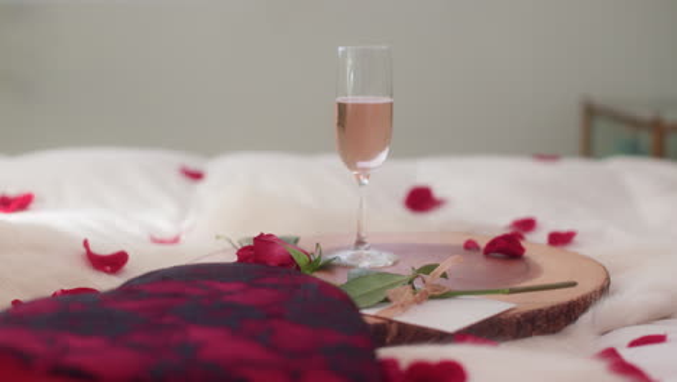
Let me know the depth of the green leaf on stem at x=373, y=287. 101.5cm
The sparkling rose wine at x=363, y=130 — depth? 118.4cm
What is the depth value of the red rose at x=268, y=252? 106.4cm
Camera distance of the spot at x=20, y=290? 106.6cm
What's the straight distance from the sparkling rose wine at x=363, y=130 over to the green leaf on stem at x=373, y=287? 22.4cm
Which of these is closer to the viewer: the glass stem at x=362, y=213 or the spot at x=327, y=222? the glass stem at x=362, y=213
What depth would a depth sensor at the camera report for the champagne flute? 118.5cm
Please tell me the depth of the tree slice wood board at x=482, y=275 as seen from the camera. 112.0cm
